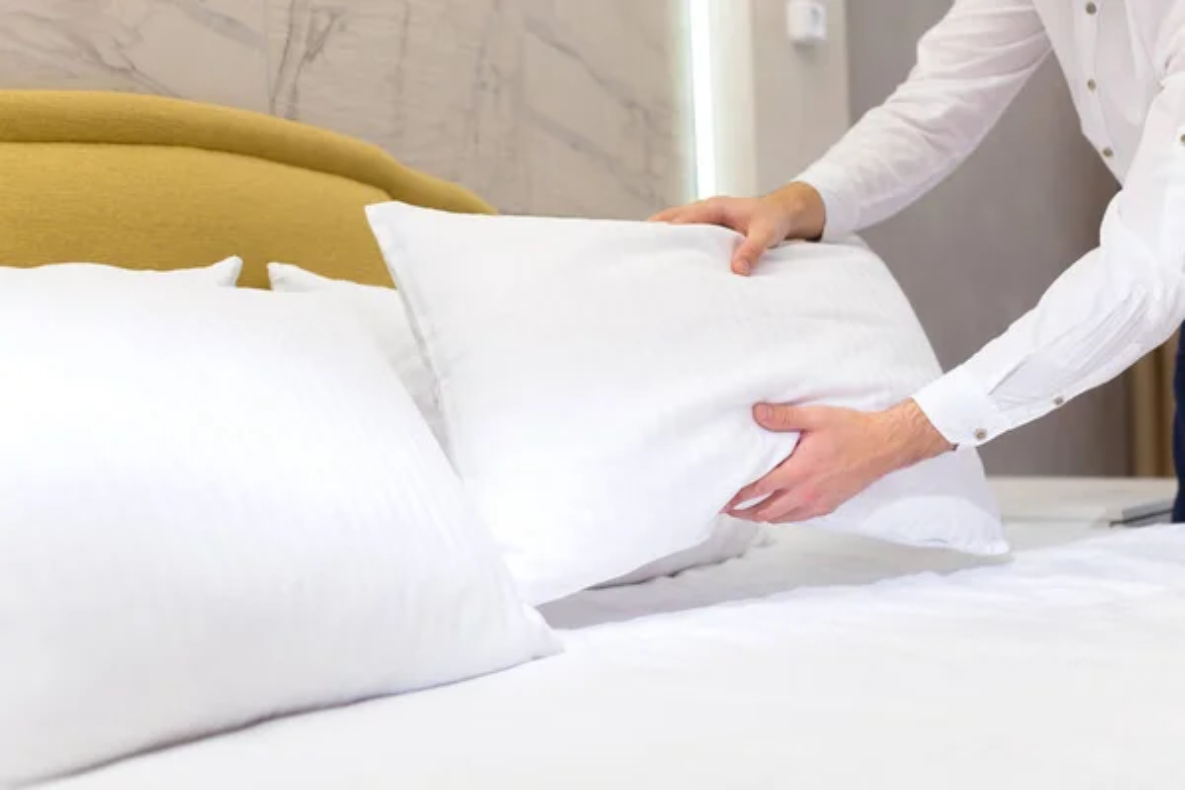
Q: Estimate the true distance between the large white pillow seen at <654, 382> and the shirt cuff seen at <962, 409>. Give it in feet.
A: ~1.0 ft
